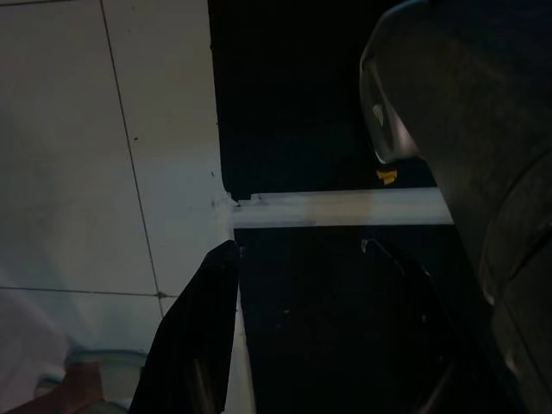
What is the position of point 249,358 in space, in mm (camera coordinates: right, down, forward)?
(-67, 363, 834)

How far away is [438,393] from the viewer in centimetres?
6.7

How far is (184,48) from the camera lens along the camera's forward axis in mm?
607

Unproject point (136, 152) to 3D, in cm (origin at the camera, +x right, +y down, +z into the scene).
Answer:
(-27.8, -10.6, 69.0)

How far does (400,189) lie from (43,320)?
0.924m

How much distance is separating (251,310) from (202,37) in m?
0.560

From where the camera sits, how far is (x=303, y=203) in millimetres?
669

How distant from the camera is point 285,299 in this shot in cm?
75.5

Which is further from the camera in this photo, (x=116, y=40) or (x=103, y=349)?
(x=103, y=349)

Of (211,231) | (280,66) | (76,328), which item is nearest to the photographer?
(280,66)

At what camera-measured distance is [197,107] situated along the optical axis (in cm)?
63.7

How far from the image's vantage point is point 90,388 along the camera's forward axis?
0.908 m

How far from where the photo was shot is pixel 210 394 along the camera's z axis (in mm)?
72

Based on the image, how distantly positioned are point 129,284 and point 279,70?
0.584 meters

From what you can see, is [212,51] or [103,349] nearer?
[212,51]

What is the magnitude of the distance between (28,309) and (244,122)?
2.479 feet

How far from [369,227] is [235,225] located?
0.265m

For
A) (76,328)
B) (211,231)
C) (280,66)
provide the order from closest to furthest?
(280,66) → (211,231) → (76,328)

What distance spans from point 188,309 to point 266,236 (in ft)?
2.081

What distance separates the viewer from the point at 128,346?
0.887 m

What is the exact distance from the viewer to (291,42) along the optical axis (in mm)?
572

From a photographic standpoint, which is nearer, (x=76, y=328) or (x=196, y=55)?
(x=196, y=55)

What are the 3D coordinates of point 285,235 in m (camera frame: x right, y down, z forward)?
(0.016, 0.059, 0.700)
